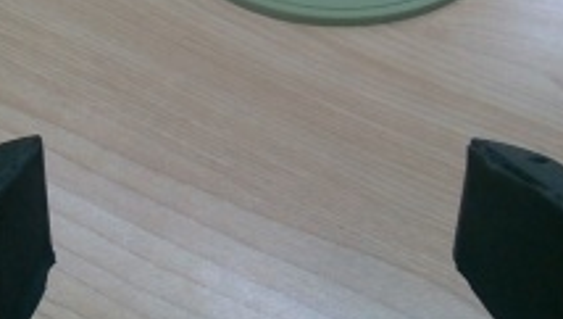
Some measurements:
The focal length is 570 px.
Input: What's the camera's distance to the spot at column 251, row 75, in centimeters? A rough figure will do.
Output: Approx. 23 centimeters.
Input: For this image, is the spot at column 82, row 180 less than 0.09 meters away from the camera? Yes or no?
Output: No.
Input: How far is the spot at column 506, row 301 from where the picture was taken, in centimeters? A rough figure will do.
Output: Approx. 9 centimeters.
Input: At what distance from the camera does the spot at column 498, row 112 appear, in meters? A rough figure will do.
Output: Approx. 0.22 meters.
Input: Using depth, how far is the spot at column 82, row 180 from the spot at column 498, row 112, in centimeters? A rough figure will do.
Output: Approx. 15 centimeters.
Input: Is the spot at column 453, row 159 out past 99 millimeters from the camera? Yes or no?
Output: Yes.
